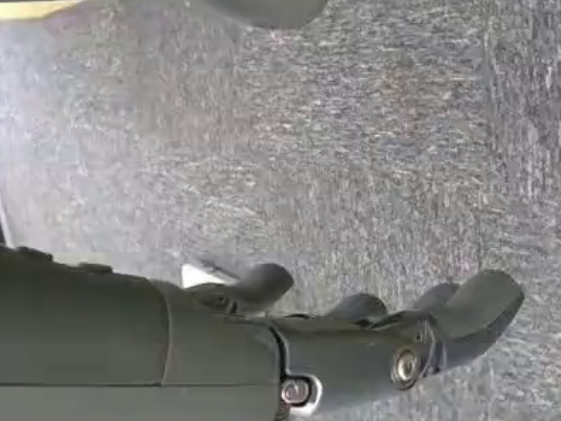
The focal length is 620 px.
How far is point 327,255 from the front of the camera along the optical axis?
103.7cm

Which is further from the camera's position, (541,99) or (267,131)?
(267,131)

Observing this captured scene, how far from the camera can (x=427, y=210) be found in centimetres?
83.8

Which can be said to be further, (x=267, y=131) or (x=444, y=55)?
(x=267, y=131)

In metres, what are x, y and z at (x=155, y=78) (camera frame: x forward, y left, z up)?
(1.340, 0.261, 0.280)

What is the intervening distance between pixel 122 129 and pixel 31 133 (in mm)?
692

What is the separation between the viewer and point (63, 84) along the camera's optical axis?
68.97 inches

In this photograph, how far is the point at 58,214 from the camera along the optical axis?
6.804ft

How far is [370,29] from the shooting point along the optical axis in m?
0.831

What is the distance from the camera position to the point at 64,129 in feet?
6.050

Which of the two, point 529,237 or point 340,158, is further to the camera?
point 340,158

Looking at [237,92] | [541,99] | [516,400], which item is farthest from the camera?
[237,92]

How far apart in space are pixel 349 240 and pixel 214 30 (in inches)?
18.01

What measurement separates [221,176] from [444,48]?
59.9 centimetres

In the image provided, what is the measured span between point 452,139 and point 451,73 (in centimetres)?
8.5

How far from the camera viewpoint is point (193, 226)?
1.381 m

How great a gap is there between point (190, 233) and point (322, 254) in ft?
1.475

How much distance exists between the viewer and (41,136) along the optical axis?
2.004 meters

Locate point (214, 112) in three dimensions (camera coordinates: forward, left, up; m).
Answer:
(1.197, 0.122, 0.187)

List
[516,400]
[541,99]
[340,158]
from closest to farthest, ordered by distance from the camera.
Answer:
[541,99], [516,400], [340,158]

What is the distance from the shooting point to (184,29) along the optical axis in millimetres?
1202

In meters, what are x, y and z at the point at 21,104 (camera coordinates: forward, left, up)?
(2.081, 0.827, 0.344)

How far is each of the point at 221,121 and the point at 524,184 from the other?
63.8 cm
